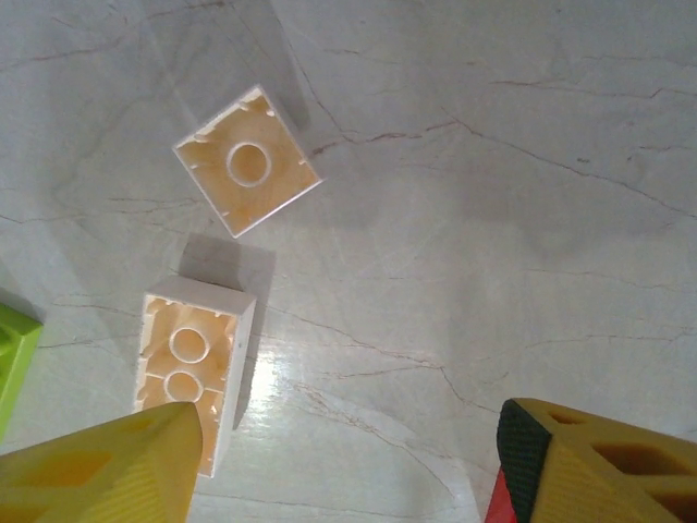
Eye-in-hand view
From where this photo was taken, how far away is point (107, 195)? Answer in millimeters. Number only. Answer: 150
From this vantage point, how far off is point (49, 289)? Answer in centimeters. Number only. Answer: 16.0
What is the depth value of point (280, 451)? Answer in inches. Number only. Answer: 6.7
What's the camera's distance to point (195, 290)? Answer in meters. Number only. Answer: 0.143
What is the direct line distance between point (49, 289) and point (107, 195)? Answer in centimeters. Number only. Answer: 4.5
